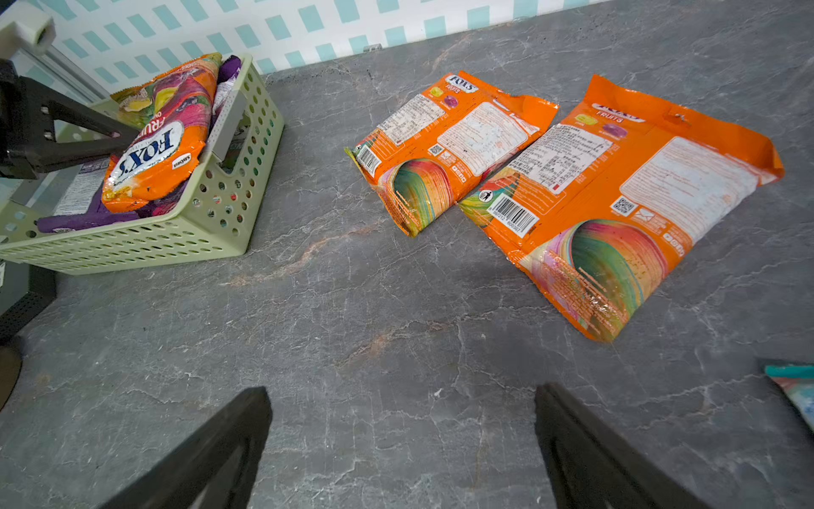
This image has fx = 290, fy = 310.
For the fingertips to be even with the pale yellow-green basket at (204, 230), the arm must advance 17cm.
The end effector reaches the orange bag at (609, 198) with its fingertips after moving 15cm right, 3cm up and 14cm forward.
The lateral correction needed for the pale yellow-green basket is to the left.
